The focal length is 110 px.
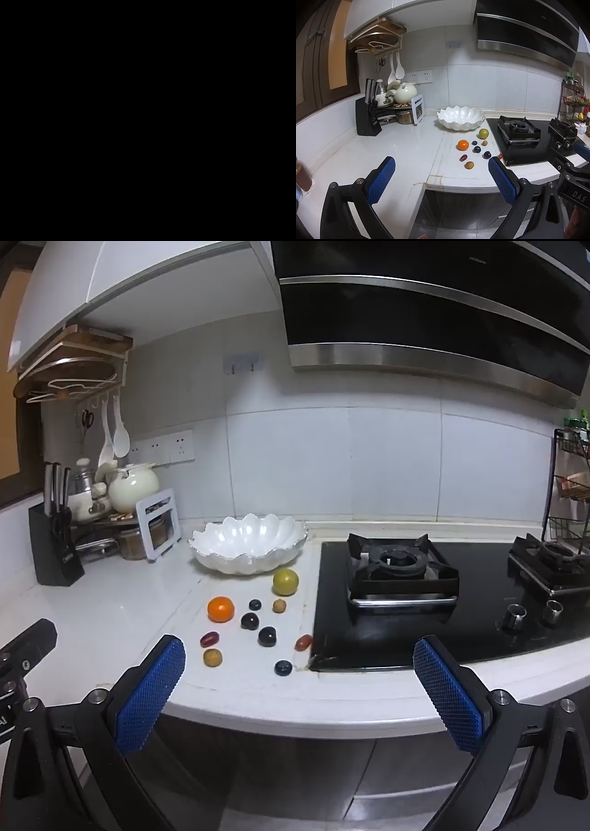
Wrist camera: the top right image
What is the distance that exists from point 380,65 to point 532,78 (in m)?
1.108

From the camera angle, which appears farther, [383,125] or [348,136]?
[383,125]

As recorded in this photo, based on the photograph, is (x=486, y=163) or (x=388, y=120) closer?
(x=486, y=163)

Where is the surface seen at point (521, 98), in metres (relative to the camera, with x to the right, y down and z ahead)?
(0.594, -0.193, 0.668)

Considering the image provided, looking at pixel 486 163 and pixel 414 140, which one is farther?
pixel 414 140

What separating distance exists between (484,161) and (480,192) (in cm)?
11.8

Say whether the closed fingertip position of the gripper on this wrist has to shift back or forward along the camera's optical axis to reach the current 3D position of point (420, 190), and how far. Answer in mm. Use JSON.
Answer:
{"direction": "forward", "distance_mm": 150}

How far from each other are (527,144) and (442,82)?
2.100 ft

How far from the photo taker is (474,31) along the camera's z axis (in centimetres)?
53.4

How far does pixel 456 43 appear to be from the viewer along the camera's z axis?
60.0 cm

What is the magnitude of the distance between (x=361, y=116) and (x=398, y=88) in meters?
0.282

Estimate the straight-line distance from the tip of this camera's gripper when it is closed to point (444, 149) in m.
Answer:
0.334

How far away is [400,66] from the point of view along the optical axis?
0.628m

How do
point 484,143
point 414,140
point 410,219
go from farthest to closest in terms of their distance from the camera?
1. point 414,140
2. point 484,143
3. point 410,219

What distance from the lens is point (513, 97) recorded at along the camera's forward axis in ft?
2.230

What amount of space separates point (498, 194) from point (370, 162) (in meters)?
0.496

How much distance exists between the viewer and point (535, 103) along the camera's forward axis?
25.62 inches

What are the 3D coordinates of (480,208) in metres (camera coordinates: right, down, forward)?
(0.158, 0.336, 0.343)

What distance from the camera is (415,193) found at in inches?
10.55

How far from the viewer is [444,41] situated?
1.978 ft

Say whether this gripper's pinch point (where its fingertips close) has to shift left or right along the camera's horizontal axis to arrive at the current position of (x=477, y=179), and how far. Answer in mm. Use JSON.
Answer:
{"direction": "right", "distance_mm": 108}

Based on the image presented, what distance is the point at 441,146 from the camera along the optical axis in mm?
480

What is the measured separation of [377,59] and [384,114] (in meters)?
0.422

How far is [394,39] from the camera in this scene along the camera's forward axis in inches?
18.34

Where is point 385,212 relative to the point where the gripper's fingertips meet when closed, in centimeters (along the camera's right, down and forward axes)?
(-14.6, 19.3, 7.0)

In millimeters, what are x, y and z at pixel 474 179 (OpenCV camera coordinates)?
(99, 166, 306)

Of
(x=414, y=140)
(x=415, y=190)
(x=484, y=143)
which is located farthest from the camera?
(x=414, y=140)
